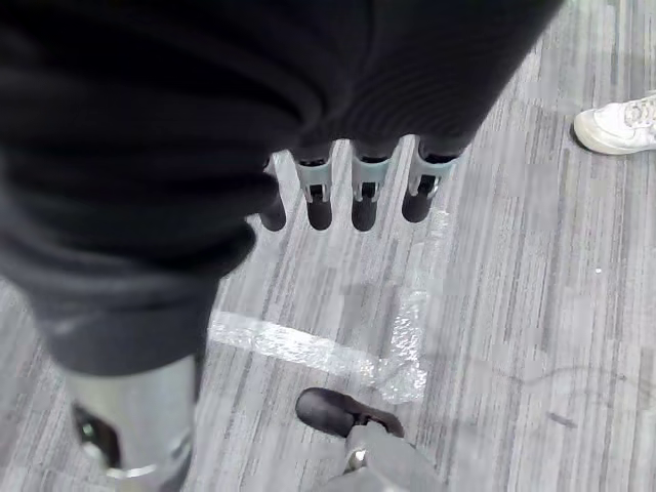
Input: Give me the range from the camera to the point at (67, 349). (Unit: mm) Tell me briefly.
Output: Seen from the camera, the point at (67, 349) lies at a depth of 67 millimetres.
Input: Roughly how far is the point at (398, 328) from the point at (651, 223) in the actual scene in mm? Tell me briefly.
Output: distance from the point at (398, 328) to the point at (651, 223) is roughly 529 millimetres
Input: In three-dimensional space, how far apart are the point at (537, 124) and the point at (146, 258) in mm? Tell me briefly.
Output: distance from the point at (537, 124) to the point at (146, 258) is roughly 807 millimetres
